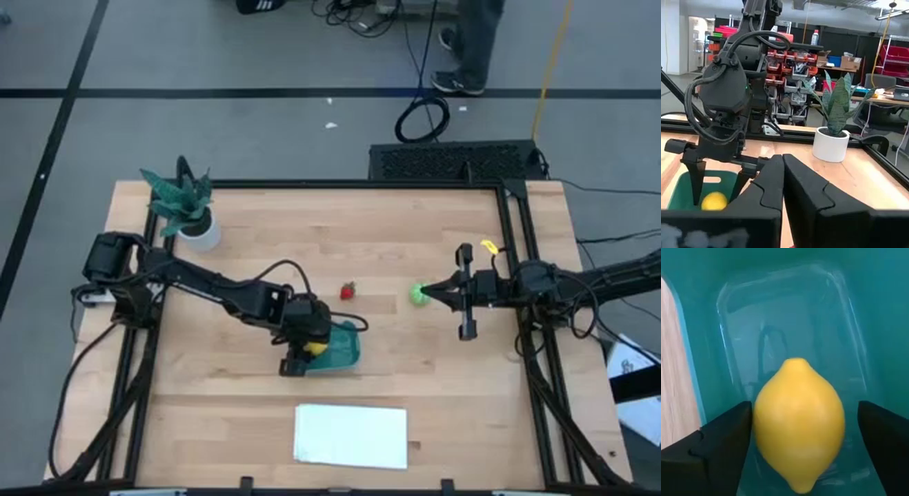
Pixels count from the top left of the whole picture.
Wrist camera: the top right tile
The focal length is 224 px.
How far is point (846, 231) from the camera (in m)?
0.043
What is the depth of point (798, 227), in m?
0.075
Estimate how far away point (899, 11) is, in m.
4.193
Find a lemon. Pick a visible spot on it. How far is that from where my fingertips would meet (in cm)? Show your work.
Where the fingertips would meet: pixel (781, 163), depth ≈ 10.9 cm
Lemon: pixel (713, 200), depth ≈ 35.9 cm
Ahead = object depth − fingertip depth = 35.9 − 10.9 = 25.0 cm
Right of the fingertips ≈ -8.5 cm
Down from the fingertips ≈ 10.3 cm
Total distance = √(ahead² + right² + down²) = √(25.0² + (-8.5)² + 10.3²) = 28.3 cm
